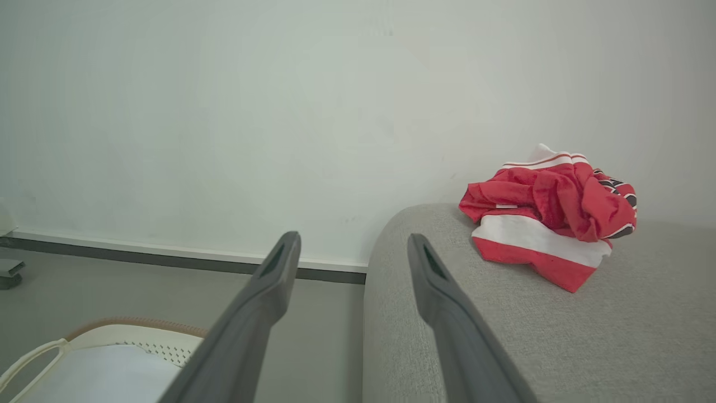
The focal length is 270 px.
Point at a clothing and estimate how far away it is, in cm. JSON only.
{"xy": [546, 215], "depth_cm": 30.0}
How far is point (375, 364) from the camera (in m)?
0.33
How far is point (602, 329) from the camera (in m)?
0.24
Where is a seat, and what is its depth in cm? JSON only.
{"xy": [587, 336], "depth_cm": 23.5}
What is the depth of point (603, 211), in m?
0.24
